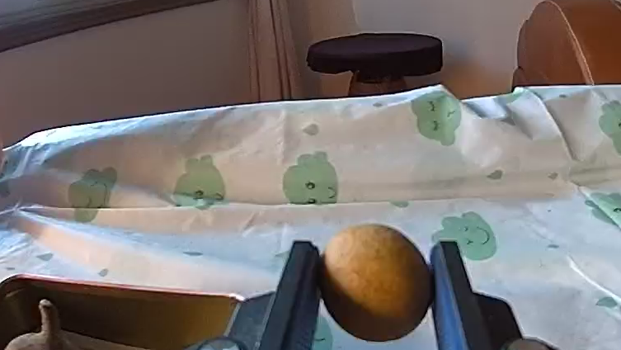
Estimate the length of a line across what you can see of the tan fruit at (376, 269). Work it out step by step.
True span: about 2.7 cm
Edges: (376, 224), (376, 342)
Span in pixels = 342 - 224 = 118 px
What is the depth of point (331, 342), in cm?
24.0
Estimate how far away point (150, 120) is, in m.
0.427
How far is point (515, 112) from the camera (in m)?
0.441
